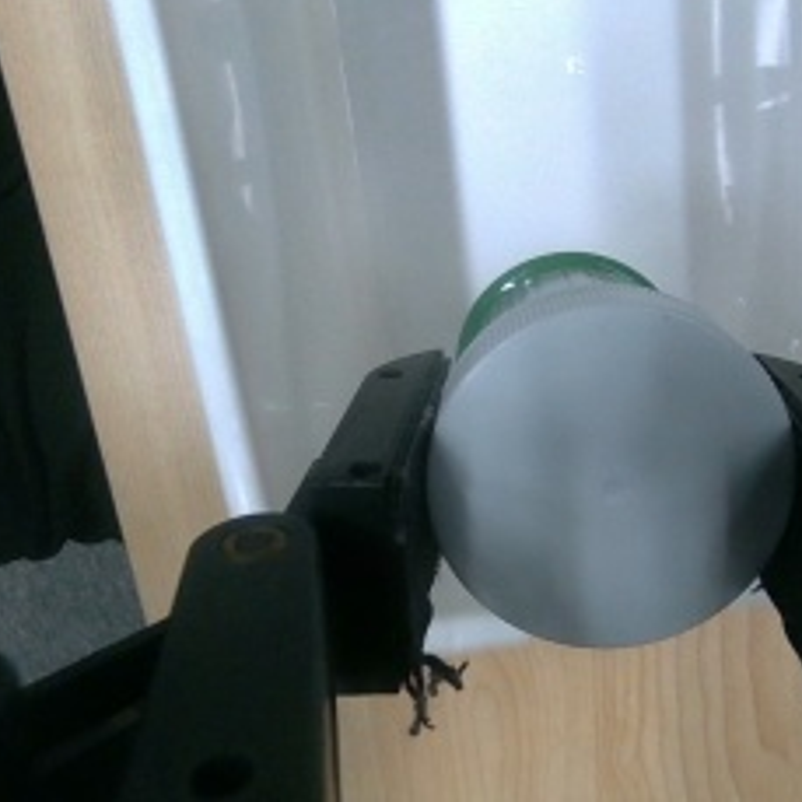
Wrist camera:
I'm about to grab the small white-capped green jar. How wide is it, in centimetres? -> 4.1 centimeters
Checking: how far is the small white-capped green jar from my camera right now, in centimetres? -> 8.5 centimeters
